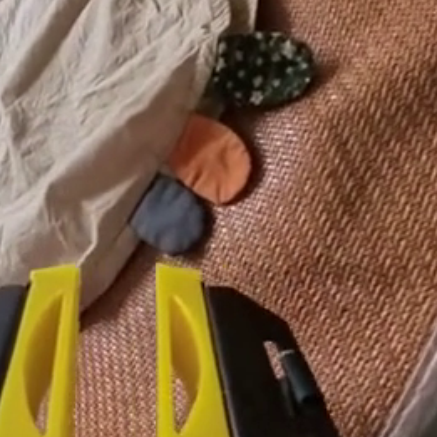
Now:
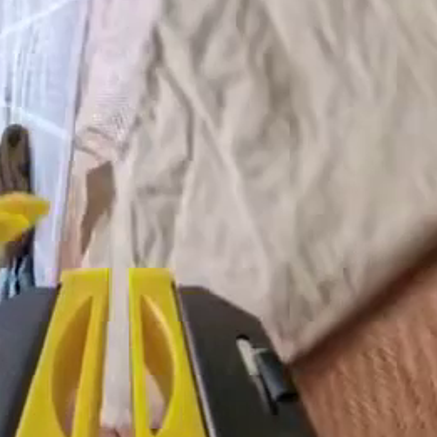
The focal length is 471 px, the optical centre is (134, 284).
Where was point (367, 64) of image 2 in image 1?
[139, 73]
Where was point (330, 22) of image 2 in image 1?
[125, 51]
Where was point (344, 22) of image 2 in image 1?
[131, 50]
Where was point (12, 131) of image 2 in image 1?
out of view
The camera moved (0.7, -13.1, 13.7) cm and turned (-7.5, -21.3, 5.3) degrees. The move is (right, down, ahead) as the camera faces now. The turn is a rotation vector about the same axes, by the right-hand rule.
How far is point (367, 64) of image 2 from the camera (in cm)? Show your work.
Match in image 1: (139, 73)
Lens distortion: too large to triangulate
Depth ≈ 20.2 cm
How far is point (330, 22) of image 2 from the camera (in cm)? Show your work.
Match in image 1: (125, 51)
Lens distortion: too large to triangulate
Depth ≈ 21.9 cm
